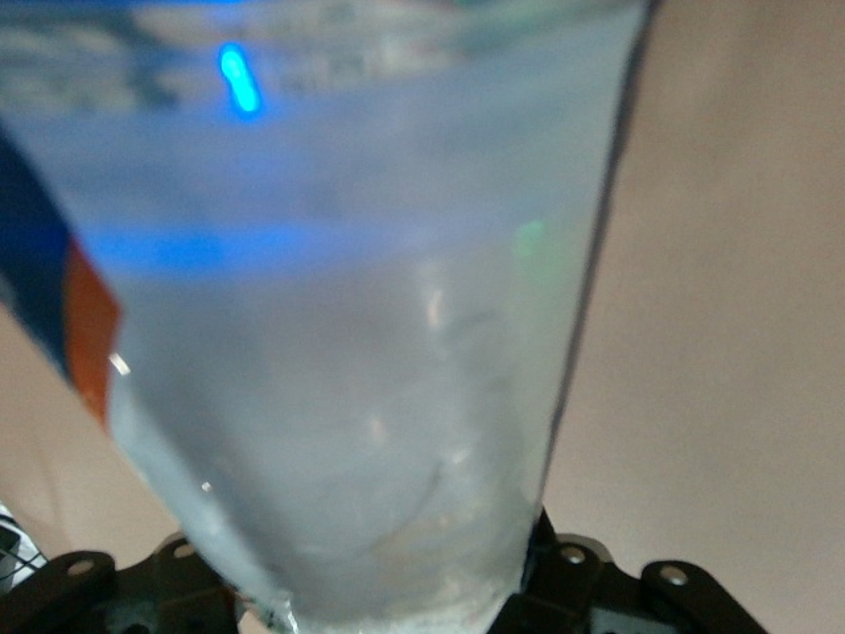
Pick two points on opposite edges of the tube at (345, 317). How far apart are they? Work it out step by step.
Actual size ≈ 27.9 cm
Endpoints: (19, 317), (582, 317)
Size in the image = 582 − 19 = 563 px
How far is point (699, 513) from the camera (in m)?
0.299
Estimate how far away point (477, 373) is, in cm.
23.0
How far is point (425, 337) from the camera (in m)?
0.210
